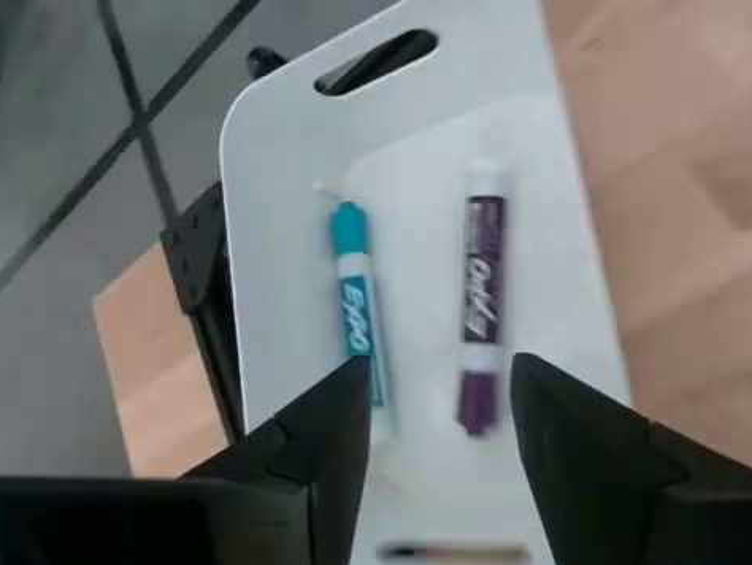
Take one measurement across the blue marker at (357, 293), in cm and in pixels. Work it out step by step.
True span ≈ 12.7 cm
Edges: (344, 200), (378, 442)
Apparent span = √((378 - 344)² + (442 - 200)²) = 244 px
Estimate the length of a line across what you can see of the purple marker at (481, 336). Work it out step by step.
True span ≈ 13.2 cm
Edges: (478, 435), (488, 159)
Apparent span = √((488 - 478)² + (435 - 159)²) = 276 px
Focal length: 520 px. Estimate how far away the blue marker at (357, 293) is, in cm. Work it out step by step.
Distance from the camera = focal length × true span / apparent span = 520 × 12.7 / 244 = 27.1 cm
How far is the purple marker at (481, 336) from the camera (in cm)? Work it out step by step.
Distance from the camera = focal length × true span / apparent span = 520 × 13.2 / 276 = 24.9 cm
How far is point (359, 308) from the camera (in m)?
0.260
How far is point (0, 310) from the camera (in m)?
2.271
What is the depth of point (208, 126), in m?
1.707
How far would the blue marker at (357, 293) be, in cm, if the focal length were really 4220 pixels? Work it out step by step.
Distance from the camera = focal length × true span / apparent span = 4220 × 12.7 / 244 = 219.6 cm
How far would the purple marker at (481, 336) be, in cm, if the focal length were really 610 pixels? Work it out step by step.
Distance from the camera = focal length × true span / apparent span = 610 × 13.2 / 276 = 29.2 cm
